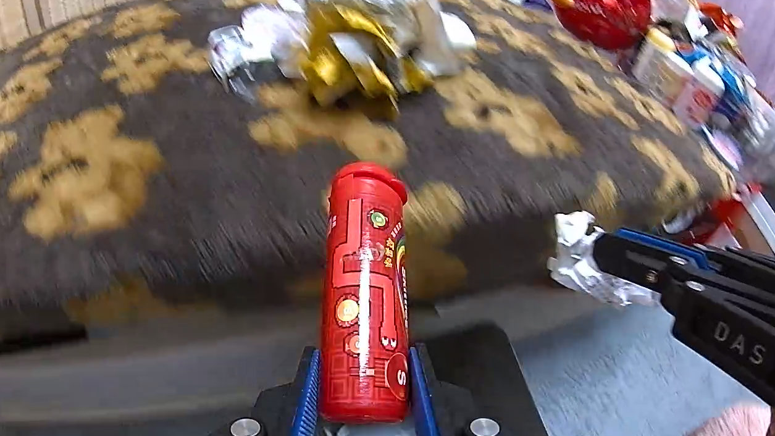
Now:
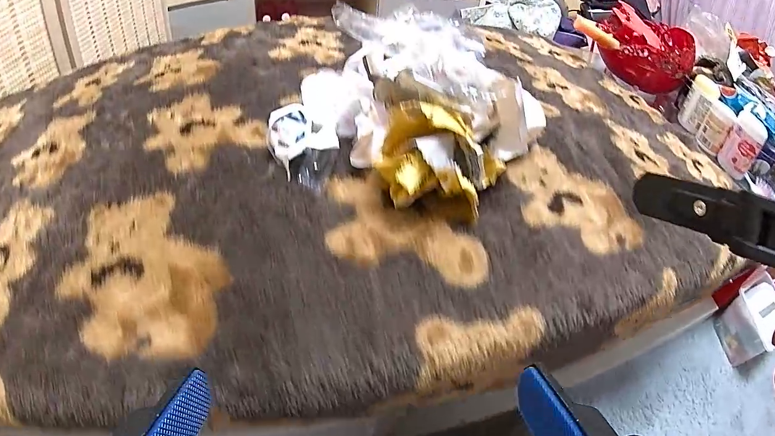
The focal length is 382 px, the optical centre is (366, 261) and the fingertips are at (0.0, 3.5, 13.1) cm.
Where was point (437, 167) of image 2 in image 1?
[353, 60]
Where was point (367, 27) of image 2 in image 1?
out of view
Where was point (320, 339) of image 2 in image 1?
[236, 210]
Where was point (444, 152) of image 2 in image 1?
[362, 50]
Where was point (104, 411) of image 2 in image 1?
[37, 287]
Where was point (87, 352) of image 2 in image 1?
[30, 237]
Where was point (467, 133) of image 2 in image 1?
[384, 35]
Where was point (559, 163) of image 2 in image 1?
[490, 83]
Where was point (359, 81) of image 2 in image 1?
[295, 8]
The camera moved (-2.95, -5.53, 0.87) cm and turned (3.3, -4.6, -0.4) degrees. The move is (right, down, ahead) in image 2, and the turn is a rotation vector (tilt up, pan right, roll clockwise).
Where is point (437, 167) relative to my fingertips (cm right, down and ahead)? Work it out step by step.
In image 1: (353, 60)
Lens distortion: too large to triangulate
Estimated depth ≈ 20.4 cm
Right of the camera ≈ 3.9 cm
Down from the camera ≈ -5.2 cm
From the fingertips = (right, down, depth) - fingertips = (3.9, -5.2, 20.4) - (0.0, 3.5, 13.1) = (3.9, -8.7, 7.3) cm
Between the fingers? no
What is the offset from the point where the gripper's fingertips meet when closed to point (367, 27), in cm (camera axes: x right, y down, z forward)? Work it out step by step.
In image 1: out of view, so can't triangulate
Estimated depth ≈ 22.7 cm
Right of the camera ≈ 0.0 cm
Down from the camera ≈ -16.1 cm
From the fingertips = (right, down, depth) - fingertips = (0.0, -16.1, 22.7) - (0.0, 3.5, 13.1) = (0.0, -19.6, 9.6) cm
Between the fingers? no
